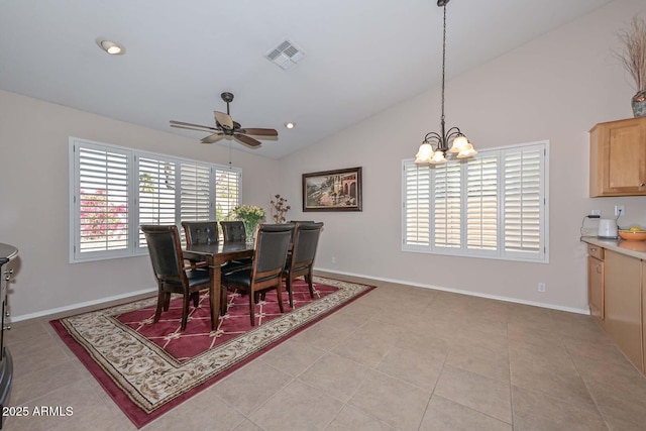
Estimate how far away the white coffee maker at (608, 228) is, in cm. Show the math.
Endpoints: (607, 218), (607, 239)
Real size ≈ 23.3 cm
Apparent size = 239 - 218 = 21 px
Focal length ≈ 260 px
Distance from the camera = focal length · real size / apparent size = 260 · 23.3 / 21 = 288.5 cm
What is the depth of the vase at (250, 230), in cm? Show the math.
Endpoints: (251, 221), (251, 242)
Real size ≈ 29.1 cm
Apparent size = 242 - 221 = 21 px
Distance from the camera = focal length · real size / apparent size = 260 · 29.1 / 21 = 360.3 cm
